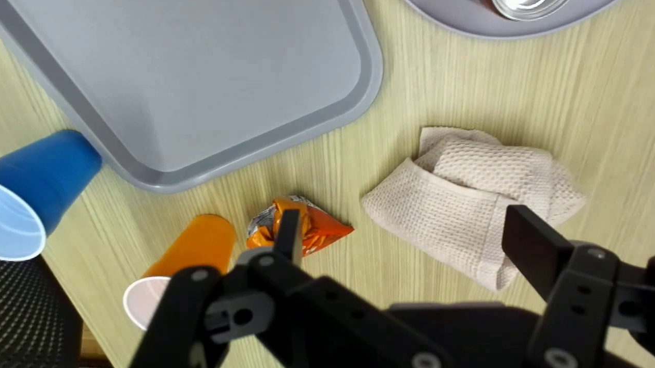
Operator: What distance separates pixel [28, 32] from the camera? Report lengths in meters. Digits only.
Robot: 0.347
Operator: What distance separates pixel [400, 150] from the camera? Report lengths in meters. Digits only.
Robot: 0.393
Operator: Could you estimate how far pixel [214, 259] is from the camera? Report lengths in meters. Digits only.
Robot: 0.394
Operator: What's the depth of pixel [516, 245] in this frame? Report lengths in meters. Digits only.
Robot: 0.149
Operator: How far into the scene is pixel [406, 157], counting from the camera? Report lengths in meters. Digits only.
Robot: 0.396
